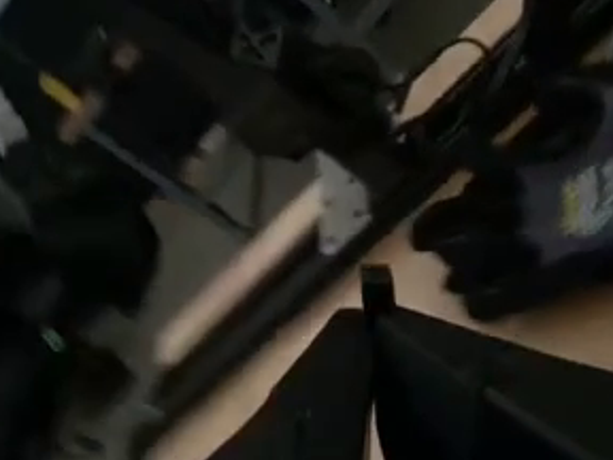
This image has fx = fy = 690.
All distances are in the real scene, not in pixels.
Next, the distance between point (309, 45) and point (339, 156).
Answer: It comes to 3.2 in.
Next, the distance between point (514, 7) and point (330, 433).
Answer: It comes to 21.5 in.
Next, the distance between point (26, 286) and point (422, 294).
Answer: It comes to 9.5 in.
